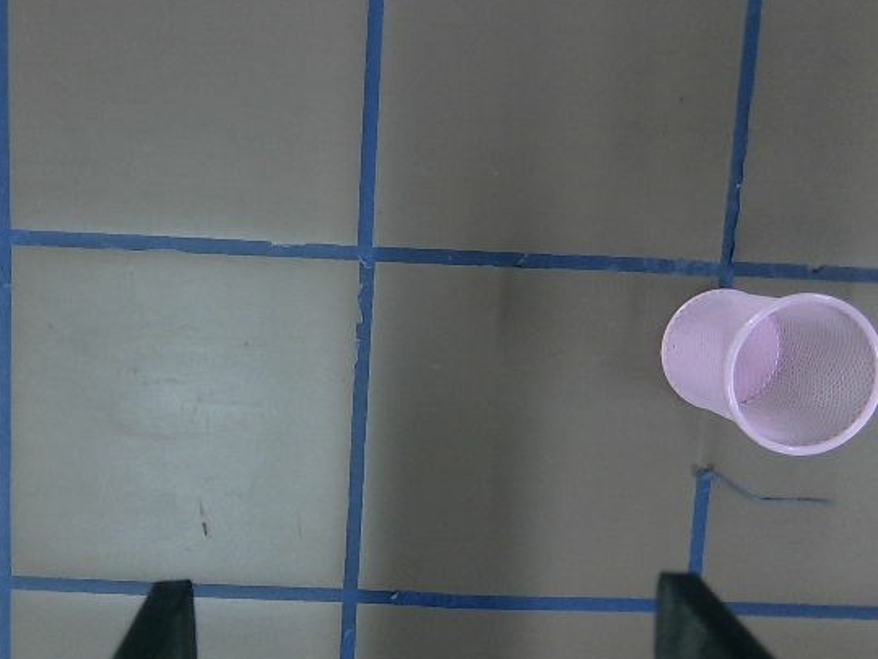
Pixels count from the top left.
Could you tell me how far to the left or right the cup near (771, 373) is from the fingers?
right by 26.3 centimetres

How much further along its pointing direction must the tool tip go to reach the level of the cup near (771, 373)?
about 35.4 centimetres

